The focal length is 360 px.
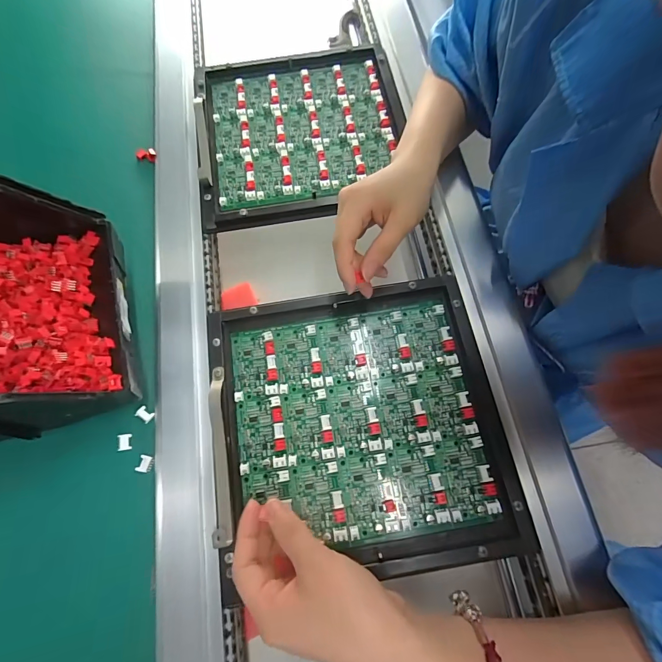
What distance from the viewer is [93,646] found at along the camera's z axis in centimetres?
35.6

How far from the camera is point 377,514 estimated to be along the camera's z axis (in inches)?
11.22

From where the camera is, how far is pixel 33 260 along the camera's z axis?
0.29 m

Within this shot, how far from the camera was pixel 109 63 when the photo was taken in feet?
2.05

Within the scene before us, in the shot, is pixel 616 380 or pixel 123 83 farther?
pixel 123 83

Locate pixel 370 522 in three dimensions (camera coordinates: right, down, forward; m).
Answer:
(0.031, 0.150, 0.283)

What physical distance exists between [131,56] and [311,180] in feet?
1.70

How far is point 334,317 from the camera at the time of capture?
1.129 feet

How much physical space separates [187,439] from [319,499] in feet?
1.40

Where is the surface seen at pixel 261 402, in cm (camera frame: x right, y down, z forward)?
(-6.1, 6.3, 32.0)

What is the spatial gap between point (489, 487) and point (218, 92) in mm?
514

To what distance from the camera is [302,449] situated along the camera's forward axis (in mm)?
305

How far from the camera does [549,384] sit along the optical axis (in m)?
0.44

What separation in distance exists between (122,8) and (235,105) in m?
0.40

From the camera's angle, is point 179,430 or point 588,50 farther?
point 179,430

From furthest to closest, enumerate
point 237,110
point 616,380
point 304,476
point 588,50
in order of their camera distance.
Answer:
1. point 237,110
2. point 304,476
3. point 616,380
4. point 588,50

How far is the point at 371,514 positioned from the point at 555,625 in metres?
0.13

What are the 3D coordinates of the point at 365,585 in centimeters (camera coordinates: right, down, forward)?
(1.9, 14.1, 20.2)

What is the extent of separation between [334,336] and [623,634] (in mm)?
268

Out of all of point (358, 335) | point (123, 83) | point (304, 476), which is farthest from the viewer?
point (123, 83)

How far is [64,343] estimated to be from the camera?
10.58 inches

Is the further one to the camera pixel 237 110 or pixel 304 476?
pixel 237 110

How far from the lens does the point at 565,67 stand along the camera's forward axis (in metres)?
0.20
